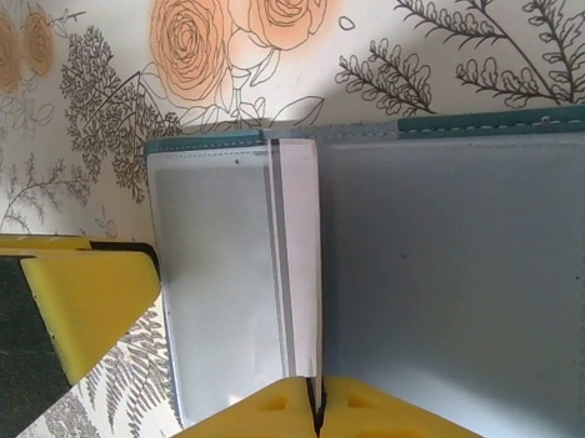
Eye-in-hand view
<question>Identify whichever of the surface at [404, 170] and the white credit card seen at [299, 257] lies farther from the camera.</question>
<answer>the white credit card seen at [299, 257]</answer>
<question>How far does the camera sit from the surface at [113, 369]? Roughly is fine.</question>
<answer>around 23cm</answer>
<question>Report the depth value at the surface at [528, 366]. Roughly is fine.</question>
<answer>around 10cm</answer>
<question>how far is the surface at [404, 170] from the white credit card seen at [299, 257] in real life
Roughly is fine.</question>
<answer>around 4cm</answer>
